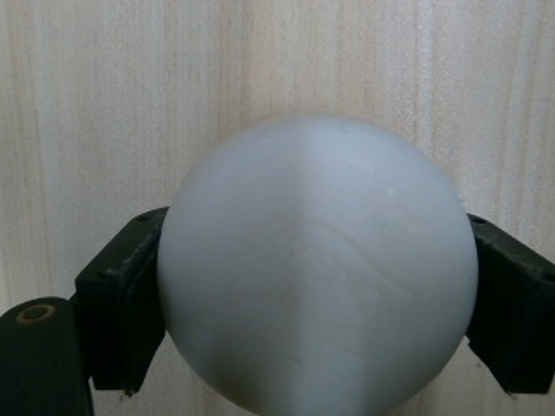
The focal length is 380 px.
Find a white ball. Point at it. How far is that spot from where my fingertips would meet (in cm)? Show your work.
Where the fingertips would meet: at (304, 233), depth ≈ 11.4 cm
White ball: at (316, 266), depth ≈ 6.5 cm
Ahead = object depth − fingertip depth = 6.5 − 11.4 = -4.9 cm
Right of the fingertips ≈ -0.2 cm
Down from the fingertips ≈ 0.2 cm
Straight-line distance = √(ahead² + right² + down²) = √((-4.9)² + (-0.2)² + 0.2²) = 4.9 cm
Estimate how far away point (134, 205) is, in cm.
10.8
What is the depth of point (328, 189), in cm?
6.4
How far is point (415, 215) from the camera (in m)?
0.067
